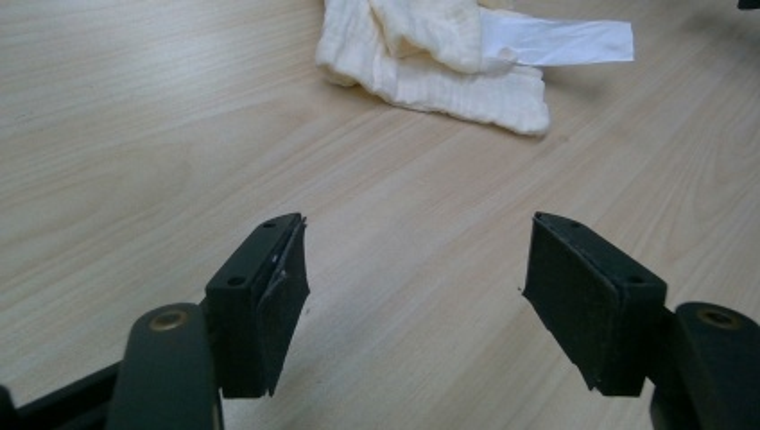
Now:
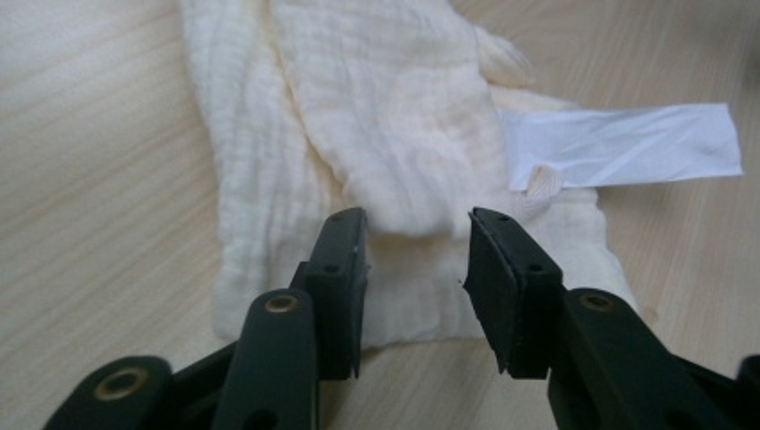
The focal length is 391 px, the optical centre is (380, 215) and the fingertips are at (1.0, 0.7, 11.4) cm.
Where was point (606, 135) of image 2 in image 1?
[550, 35]
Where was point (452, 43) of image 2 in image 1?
out of view
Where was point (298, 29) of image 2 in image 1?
out of view
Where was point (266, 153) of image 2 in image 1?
[349, 6]
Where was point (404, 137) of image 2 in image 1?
[422, 15]
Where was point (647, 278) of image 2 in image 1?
[568, 124]
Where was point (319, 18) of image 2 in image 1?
out of view
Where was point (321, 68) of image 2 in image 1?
out of view
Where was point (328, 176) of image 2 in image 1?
[378, 24]
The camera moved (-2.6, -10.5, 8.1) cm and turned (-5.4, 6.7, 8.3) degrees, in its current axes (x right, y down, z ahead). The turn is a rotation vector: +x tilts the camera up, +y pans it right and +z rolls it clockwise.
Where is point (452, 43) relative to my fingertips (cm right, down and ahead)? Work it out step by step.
Match in image 1: out of view, so can't triangulate
Depth ≈ 13.9 cm
Right of the camera = (x − centre x) × depth ÷ focal length = (452 − 380) × 13.9 ÷ 391 = 2.6 cm
Down from the camera = (y − centre y) × depth ÷ focal length = (43 − 215) × 13.9 ÷ 391 = -6.1 cm
Offset = (right, down, depth) − fingertips = (2.6, -6.1, 13.9) − (1.0, 0.7, 11.4) = (1.6, -6.8, 2.5) cm
Is that point where the fingertips would close? no
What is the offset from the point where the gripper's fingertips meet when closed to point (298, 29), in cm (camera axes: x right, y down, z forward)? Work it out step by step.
Match in image 1: out of view, so can't triangulate
Depth ≈ 13.0 cm
Right of the camera = (x − centre x) × depth ÷ focal length = (298 − 380) × 13.0 ÷ 391 = -2.7 cm
Down from the camera = (y − centre y) × depth ÷ focal length = (29 − 215) × 13.0 ÷ 391 = -6.2 cm
Offset = (right, down, depth) − fingertips = (-2.7, -6.2, 13.0) − (1.0, 0.7, 11.4) = (-3.7, -6.9, 1.6) cm
Is that point where the fingertips would close? no
